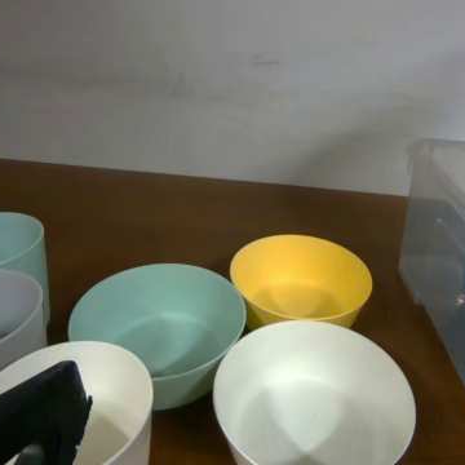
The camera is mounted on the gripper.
Estimate how much forward motion is left before the fingertips come level with the yellow bowl located at 302,279.
1) 27.7 centimeters
2) 7.6 centimeters
3) 14.5 centimeters
4) 53.1 centimeters
1) 27.7 centimeters
Determine how far the end effector tips are from the teal bowl located at 164,310.
1) 27.5 centimeters
2) 6.1 centimeters
3) 13.0 centimeters
4) 2.9 centimeters
1) 27.5 centimeters
Which way is the white bowl located at 317,404, left or right of the gripper jaws?
1) right
2) left
1) right
Need the left-right offset of the yellow bowl located at 302,279 wrt the fingertips. (in centimeters)
right: 1.2 centimeters
how far forward along the gripper's pointing direction is the white bowl located at 317,404 relative to the finger tips
1) 7.4 centimeters
2) 4.1 centimeters
3) 24.8 centimeters
4) 13.6 centimeters
4) 13.6 centimeters
